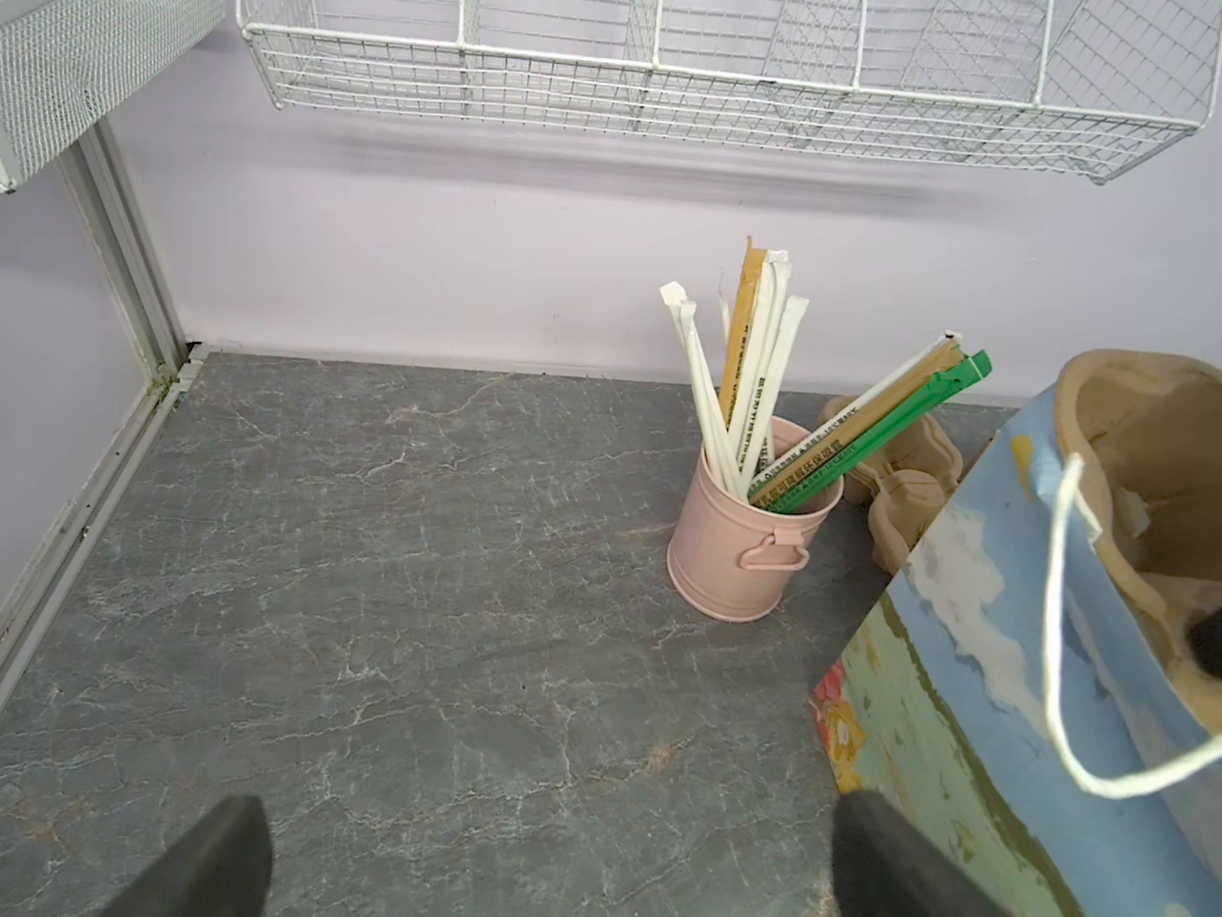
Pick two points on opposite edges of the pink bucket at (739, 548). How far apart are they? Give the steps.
Actual span ≈ 8.8 cm
Edges: (681, 515), (808, 558)
Span in the image = √((808 − 681)² + (558 − 515)²) = 134 px
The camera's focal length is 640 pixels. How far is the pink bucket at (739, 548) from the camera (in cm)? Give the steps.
Distance = focal length × actual span ÷ span in the image = 640 × 8.8 ÷ 134 = 42.0 cm
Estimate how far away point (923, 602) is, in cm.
32.6
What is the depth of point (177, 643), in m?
0.441
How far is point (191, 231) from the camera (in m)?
0.604
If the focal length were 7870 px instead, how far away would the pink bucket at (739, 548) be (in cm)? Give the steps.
Distance = focal length × actual span ÷ span in the image = 7870 × 8.8 ÷ 134 = 516.8 cm
